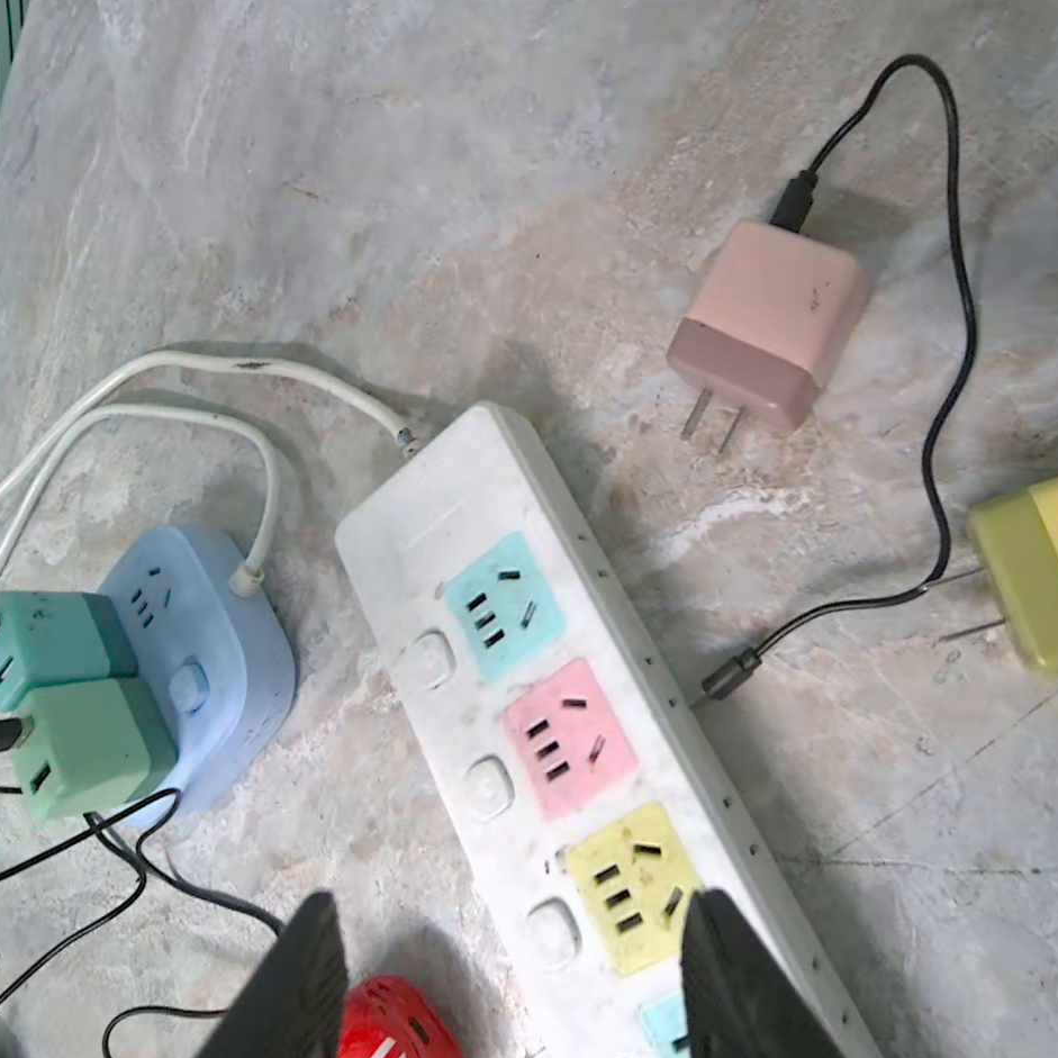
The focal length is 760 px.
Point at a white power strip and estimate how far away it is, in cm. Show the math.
Location: (453, 537)
Edges: (487, 904), (724, 773)
Size in the image = sqrt((724 - 487)^2 + (904 - 773)^2) = 271 px
Real size: about 8.0 cm
Depth = focal length * real size / size in the image = 760 * 8.0 / 271 = 22.4 cm
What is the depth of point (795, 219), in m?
0.23
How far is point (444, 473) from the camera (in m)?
0.25
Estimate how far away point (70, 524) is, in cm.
38.7
